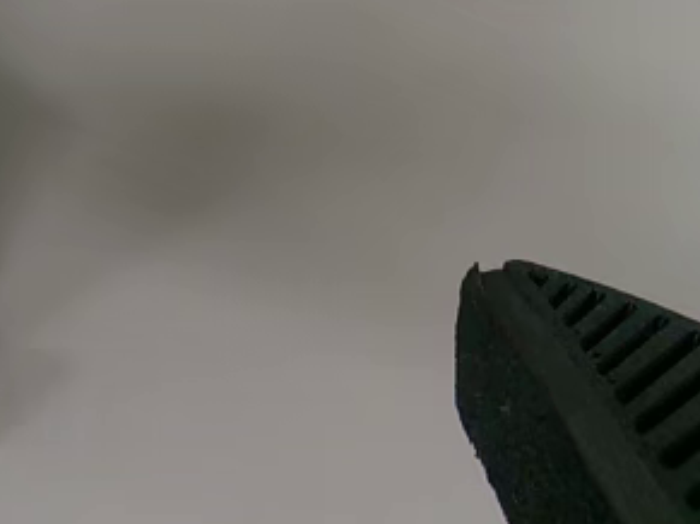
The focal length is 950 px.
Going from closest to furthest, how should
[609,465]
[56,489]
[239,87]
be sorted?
[609,465]
[56,489]
[239,87]

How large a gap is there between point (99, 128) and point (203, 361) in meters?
0.086

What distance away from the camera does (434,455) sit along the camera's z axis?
10.68 inches

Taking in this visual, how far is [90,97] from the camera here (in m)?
0.306

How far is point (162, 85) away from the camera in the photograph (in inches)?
12.11

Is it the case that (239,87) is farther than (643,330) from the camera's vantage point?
Yes

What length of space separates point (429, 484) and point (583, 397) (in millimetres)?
183

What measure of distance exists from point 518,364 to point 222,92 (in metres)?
0.225

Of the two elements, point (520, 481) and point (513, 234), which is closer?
point (520, 481)

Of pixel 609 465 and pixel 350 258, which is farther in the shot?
pixel 350 258

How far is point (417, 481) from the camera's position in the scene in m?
0.269

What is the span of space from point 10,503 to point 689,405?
0.223m

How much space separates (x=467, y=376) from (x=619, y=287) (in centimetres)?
18.1

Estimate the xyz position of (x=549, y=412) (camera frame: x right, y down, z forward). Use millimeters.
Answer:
(18, 14, 92)

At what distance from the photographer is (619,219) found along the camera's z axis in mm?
294

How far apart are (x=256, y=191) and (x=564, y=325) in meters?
0.201

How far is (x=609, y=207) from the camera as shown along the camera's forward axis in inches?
11.63

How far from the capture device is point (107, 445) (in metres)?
0.270

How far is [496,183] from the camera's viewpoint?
11.72 inches

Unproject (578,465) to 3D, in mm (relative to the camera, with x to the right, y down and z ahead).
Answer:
(19, 17, 85)

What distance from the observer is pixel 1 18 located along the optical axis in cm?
31.5

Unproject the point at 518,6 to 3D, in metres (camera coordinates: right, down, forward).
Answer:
(0.054, -0.084, 0.317)

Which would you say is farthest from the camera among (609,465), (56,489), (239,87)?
(239,87)
